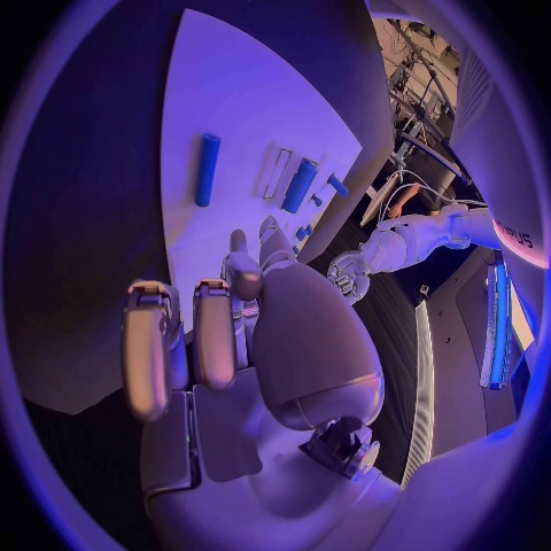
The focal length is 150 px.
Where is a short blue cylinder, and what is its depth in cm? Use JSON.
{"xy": [209, 142], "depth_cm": 8.8}
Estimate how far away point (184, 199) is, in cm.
11.7
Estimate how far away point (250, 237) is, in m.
0.234
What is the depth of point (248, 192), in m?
0.167
